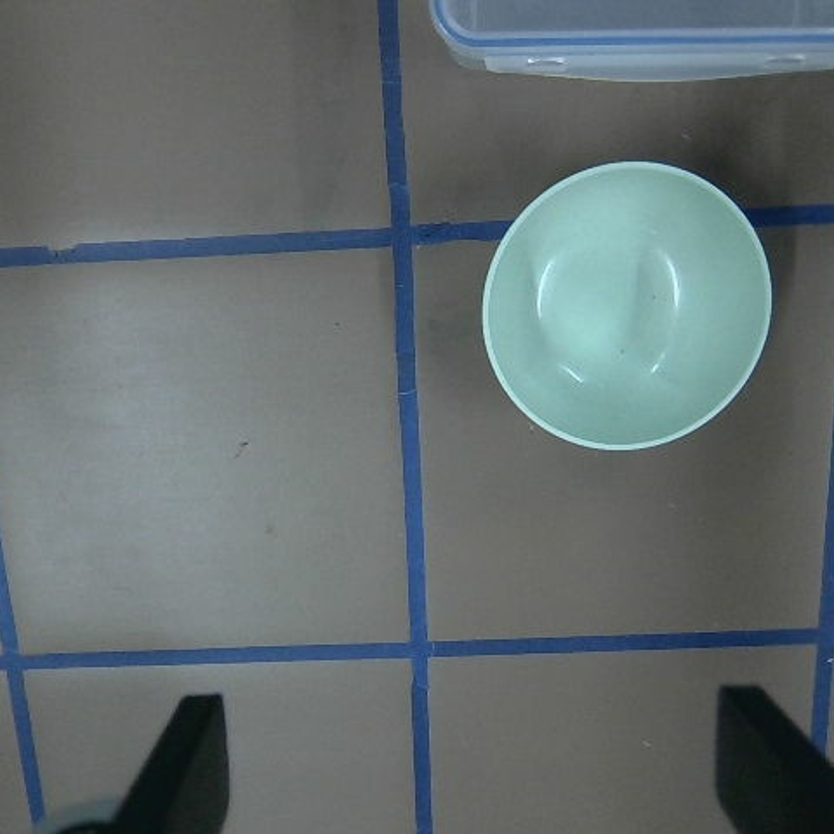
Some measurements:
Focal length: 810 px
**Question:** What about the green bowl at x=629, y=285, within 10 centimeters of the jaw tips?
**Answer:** No.

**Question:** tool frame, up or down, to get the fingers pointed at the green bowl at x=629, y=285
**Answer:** Up.

